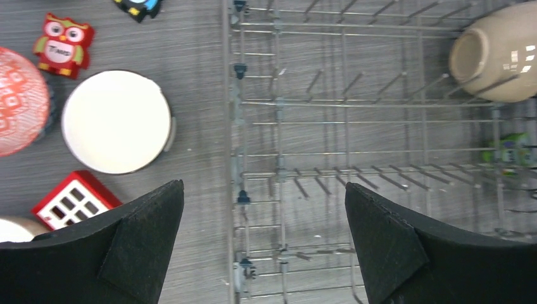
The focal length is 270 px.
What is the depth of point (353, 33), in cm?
39.1
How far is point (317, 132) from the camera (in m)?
0.383
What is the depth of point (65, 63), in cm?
32.7
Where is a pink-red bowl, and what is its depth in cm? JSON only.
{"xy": [19, 101], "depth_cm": 28.9}
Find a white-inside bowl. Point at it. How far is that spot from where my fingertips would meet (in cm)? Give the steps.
Where the fingertips would meet: at (263, 186), depth: about 14.9 cm
White-inside bowl: at (117, 121), depth: about 29.3 cm
Forward = object depth - fingertip depth = 29.3 - 14.9 = 14.4 cm
Right of the fingertips: about -16.0 cm
Down from the fingertips: about -5.2 cm
Straight-line distance = sqrt(forward^2 + right^2 + down^2) = sqrt(14.4^2 + (-16.0)^2 + (-5.2)^2) = 22.1 cm
